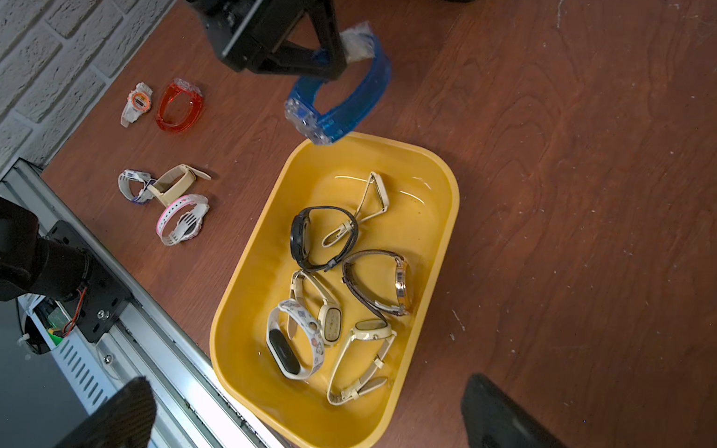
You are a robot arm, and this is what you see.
Determine the distance from the black watch seen at (x=301, y=236) to the blue watch seen at (x=354, y=97). Reply in plain English.

Around 136 mm, point to point.

How far does the camera sit from the worktop seen at (x=555, y=183)? Reply in plain English.

That's 334 mm.

depth from camera for the blue watch seen at (x=354, y=97)
Reply in plain English.

It's about 219 mm away.

I'd like to know the distance between pixel (x=531, y=402) and the worktop seen at (x=555, y=183). Reply in plain English.

Best guess: 184 mm.

Depth reading at the storage box seen at (x=451, y=194)? Reply in plain English.

Depth: 278 mm.

